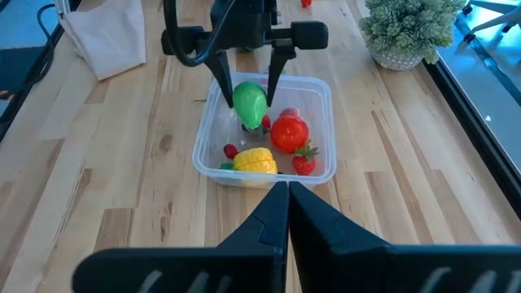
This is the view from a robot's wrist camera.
Any idea how far the container at pixel x=303, y=93 is from the strawberry at pixel x=304, y=162?
Estimated: 10.9 cm.
What's the actual width across the red tomato at pixel x=290, y=130?
It's about 5.1 cm across.
how far away is the strawberry at pixel x=304, y=162 from the camera in this shot
I'd say 36.1 cm.
